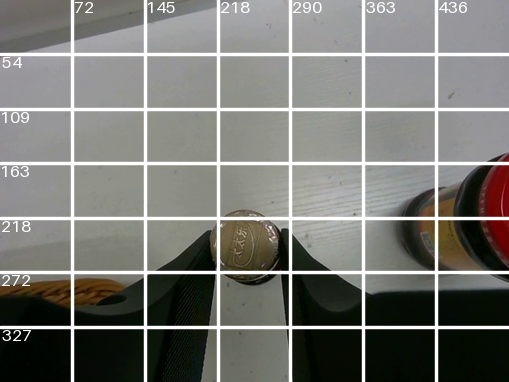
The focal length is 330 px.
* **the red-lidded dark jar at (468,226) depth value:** 15.4cm
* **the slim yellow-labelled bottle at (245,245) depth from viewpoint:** 12.7cm
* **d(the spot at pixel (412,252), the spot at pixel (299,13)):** 24.2cm
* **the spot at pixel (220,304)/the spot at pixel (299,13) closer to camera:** the spot at pixel (220,304)
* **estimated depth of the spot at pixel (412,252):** 24.4cm
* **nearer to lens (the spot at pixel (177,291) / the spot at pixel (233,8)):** the spot at pixel (177,291)
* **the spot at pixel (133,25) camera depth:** 33.7cm
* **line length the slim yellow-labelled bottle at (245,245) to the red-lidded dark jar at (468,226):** 11.0cm
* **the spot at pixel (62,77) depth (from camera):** 33.3cm
